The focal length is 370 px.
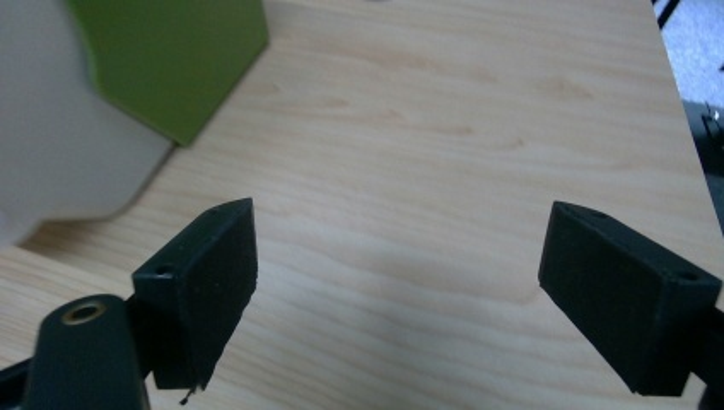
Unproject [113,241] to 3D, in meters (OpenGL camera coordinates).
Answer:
(-0.127, -0.018, -0.189)

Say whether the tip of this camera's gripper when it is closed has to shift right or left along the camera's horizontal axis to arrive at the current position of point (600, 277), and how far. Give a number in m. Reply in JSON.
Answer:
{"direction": "right", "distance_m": 0.041}

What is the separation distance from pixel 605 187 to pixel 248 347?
0.21m

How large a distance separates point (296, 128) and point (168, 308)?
18.8 centimetres

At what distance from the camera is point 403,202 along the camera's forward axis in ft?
0.68

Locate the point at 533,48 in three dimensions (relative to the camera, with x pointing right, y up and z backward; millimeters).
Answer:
(140, 127, -298)

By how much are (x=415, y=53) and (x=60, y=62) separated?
0.743 feet

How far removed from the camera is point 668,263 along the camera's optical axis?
0.07m

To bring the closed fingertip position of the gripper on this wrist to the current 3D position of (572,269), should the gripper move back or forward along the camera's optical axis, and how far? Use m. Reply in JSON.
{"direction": "back", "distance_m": 0.027}

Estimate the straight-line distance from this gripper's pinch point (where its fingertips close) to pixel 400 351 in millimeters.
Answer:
75

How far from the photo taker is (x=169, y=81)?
19.6 centimetres

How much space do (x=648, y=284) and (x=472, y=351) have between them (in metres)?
0.11

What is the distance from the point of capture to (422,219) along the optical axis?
0.20 m

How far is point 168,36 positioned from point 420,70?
0.555 ft

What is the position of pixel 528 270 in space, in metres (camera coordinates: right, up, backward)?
(0.084, -0.032, -0.185)

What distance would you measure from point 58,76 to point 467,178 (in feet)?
0.65

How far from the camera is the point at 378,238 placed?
0.19m

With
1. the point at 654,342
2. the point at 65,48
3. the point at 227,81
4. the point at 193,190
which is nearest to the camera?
the point at 654,342

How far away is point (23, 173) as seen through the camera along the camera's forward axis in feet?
0.46

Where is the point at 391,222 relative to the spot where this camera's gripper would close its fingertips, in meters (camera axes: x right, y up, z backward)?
(0.008, -0.001, -0.087)

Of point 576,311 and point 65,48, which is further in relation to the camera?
point 65,48

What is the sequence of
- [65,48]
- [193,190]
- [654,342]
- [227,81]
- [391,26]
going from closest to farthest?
[654,342] < [65,48] < [193,190] < [227,81] < [391,26]

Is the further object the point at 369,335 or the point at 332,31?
the point at 332,31

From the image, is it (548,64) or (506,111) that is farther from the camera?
(548,64)

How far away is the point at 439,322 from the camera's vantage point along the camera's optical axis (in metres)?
0.17

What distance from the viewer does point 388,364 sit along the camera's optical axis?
6.23 inches

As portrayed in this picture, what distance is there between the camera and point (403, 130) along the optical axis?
0.786 ft
